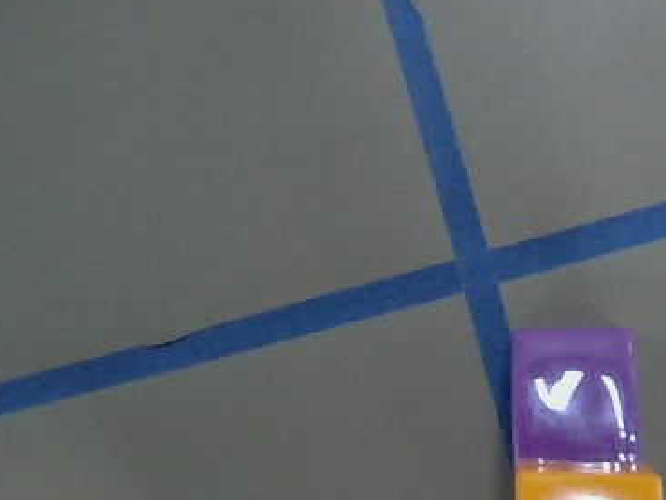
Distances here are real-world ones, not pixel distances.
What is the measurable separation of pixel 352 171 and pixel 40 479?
0.440 ft

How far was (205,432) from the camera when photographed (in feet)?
0.83

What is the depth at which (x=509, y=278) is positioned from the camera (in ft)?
0.78

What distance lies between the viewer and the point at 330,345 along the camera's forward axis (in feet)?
0.81

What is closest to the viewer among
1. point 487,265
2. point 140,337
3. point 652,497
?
point 652,497

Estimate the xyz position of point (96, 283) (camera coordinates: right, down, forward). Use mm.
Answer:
(-72, 11, 265)

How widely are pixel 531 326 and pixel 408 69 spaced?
8.4cm

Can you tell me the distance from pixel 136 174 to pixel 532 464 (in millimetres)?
148

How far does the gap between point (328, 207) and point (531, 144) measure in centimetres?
6.2

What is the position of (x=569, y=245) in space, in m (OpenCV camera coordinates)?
(0.067, -0.001, 0.234)

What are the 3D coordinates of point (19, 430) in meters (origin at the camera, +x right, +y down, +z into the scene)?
(-0.096, 0.056, 0.267)

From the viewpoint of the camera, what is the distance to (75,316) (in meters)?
0.27

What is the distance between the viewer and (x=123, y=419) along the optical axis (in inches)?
10.23

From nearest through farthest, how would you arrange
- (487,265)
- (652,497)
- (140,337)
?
(652,497) < (487,265) < (140,337)

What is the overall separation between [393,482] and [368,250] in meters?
0.07

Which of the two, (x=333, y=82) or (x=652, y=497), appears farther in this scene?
(x=333, y=82)

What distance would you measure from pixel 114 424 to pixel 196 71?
0.11 m

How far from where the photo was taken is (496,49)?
243 millimetres

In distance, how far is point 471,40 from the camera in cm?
24.5

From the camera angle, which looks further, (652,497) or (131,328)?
(131,328)

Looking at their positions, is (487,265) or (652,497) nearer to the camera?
(652,497)

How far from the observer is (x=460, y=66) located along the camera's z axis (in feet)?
0.81

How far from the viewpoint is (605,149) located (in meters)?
0.23
